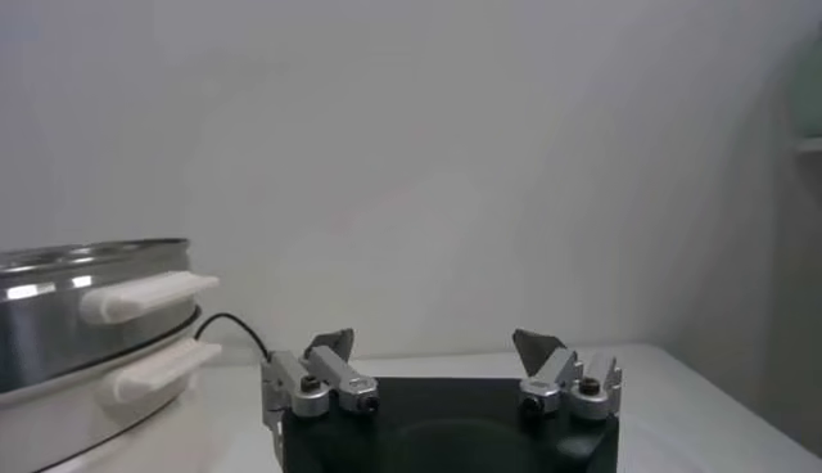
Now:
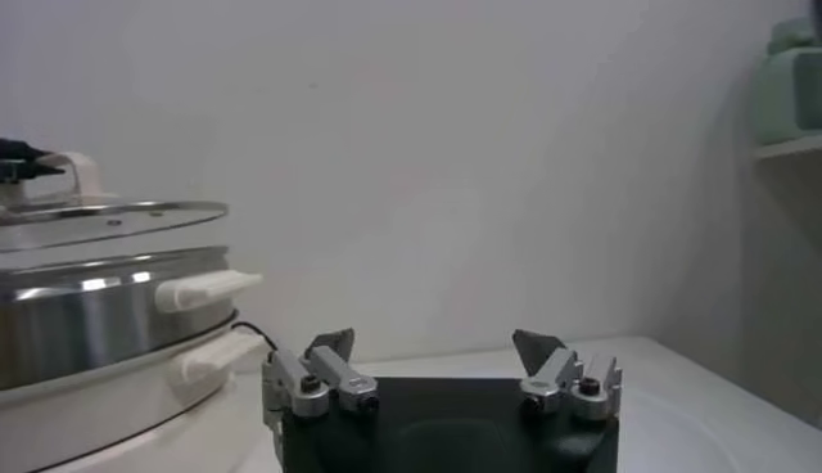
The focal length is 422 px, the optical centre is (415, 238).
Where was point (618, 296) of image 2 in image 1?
[629, 299]
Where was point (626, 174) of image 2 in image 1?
[645, 166]
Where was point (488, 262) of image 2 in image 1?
[488, 258]
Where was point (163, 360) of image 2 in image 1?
[93, 378]
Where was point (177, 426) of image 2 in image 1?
[114, 449]
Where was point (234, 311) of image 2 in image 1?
[195, 313]
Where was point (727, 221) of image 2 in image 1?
[757, 222]
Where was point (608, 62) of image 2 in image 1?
[632, 38]
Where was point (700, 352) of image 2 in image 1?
[716, 363]
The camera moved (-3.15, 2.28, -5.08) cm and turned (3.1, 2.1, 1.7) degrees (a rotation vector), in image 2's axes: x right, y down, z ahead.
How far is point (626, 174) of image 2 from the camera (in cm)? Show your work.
Same point in image 1: (645, 166)
Lens distortion: small
With the camera's turn undone = (645, 166) rotated by (-3.1, -2.1, -1.7) degrees = (622, 184)
Parallax in y = 184 − 174 = 10 px
Pixels from centre = 184 − 238 = -54 px
Depth = (focal length × move down − pixels from centre × move ahead) ÷ parallax = (422 × 2.28 − (-54) × (-5.08)) ÷ 10 = (962.16 − 274.32) ÷ 10 = 687.84 ÷ 10 = 68.8 cm
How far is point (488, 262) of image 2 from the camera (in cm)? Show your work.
Same point in image 1: (488, 258)
Lens distortion: small
With the camera's turn undone = (488, 258) rotated by (-3.1, -2.1, -1.7) degrees = (473, 279)
Parallax in y = 279 − 262 = 17 px
Pixels from centre = 279 − 238 = 41 px
Depth = (focal length × move down − pixels from centre × move ahead) ÷ parallax = (422 × 2.28 − 41 × (-5.08)) ÷ 17 = (962.16 − (-208.28)) ÷ 17 = 1170.44 ÷ 17 = 68.8 cm
